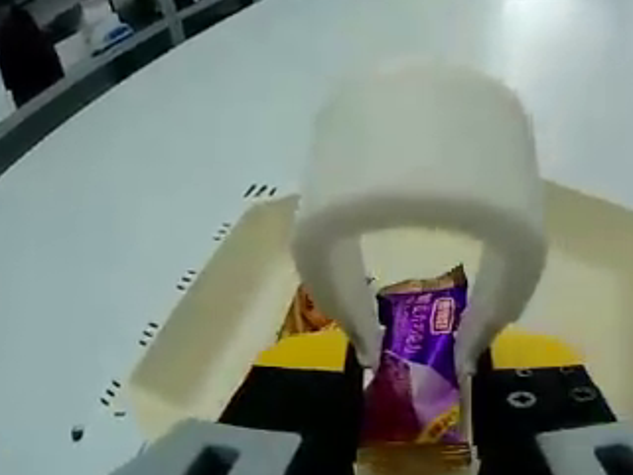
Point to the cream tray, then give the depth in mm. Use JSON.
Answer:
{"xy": [624, 265], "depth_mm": 137}

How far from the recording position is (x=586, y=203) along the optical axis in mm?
147

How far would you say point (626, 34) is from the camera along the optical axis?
31.7 cm

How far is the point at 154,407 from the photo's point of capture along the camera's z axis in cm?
15.0

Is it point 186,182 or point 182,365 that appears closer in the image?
point 182,365

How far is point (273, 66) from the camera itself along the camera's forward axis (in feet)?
1.710

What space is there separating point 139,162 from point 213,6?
2.694 meters

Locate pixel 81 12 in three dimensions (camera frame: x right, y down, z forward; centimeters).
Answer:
(-129.6, -102.5, 168.2)

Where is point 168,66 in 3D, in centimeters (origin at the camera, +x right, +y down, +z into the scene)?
(-30.2, -30.9, 72.5)

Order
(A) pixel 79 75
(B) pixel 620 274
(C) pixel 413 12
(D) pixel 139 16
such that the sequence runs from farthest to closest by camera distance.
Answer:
(D) pixel 139 16, (A) pixel 79 75, (C) pixel 413 12, (B) pixel 620 274

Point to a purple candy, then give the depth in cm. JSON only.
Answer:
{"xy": [421, 363], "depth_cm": 12.6}

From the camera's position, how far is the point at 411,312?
14.7 centimetres

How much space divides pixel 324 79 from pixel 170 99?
247 mm

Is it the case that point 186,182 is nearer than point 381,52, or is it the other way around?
point 186,182

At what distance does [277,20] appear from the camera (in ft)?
2.531

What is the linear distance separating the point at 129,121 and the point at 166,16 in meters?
1.766

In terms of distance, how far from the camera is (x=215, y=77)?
0.553 m

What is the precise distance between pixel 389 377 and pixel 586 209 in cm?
10.6

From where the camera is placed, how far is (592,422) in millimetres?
59
